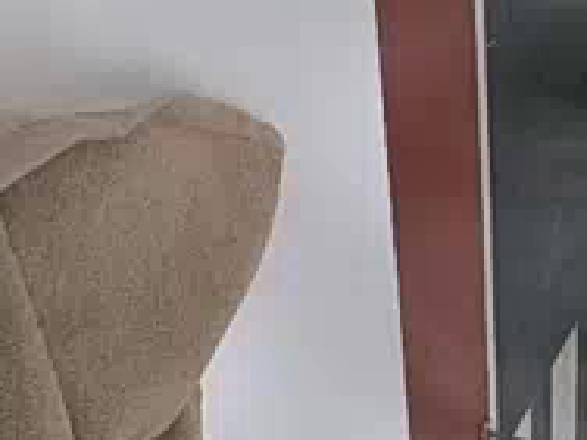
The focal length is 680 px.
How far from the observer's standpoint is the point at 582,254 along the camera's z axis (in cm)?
483.8

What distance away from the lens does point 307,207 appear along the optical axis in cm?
44.4

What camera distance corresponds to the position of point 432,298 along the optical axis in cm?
282.3

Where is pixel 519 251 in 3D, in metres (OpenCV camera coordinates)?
(1.115, 0.147, 3.716)

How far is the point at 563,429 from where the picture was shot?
4857 mm

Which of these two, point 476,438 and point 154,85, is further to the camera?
point 476,438

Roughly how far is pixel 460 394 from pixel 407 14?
67.68 inches

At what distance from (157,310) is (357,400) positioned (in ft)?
0.87

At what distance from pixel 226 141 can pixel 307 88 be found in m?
0.09

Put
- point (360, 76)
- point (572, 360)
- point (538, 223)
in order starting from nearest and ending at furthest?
point (360, 76), point (538, 223), point (572, 360)

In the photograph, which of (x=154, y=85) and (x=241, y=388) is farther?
(x=241, y=388)

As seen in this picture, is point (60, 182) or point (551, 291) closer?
point (60, 182)

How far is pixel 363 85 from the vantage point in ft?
1.60

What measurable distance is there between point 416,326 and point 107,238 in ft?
8.28

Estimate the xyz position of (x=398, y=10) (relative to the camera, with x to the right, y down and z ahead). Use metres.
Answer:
(0.340, -0.701, 2.312)

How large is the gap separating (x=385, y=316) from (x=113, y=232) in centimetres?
30.4

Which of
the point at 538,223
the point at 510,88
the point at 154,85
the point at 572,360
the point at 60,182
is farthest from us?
the point at 572,360

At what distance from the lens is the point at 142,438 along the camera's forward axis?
0.31 metres

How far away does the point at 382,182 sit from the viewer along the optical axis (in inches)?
20.76

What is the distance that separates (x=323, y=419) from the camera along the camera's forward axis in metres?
0.49

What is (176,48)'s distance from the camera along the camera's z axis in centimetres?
32.7

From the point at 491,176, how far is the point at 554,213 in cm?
110.9

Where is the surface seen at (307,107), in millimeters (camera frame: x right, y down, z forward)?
(7, -71, 430)
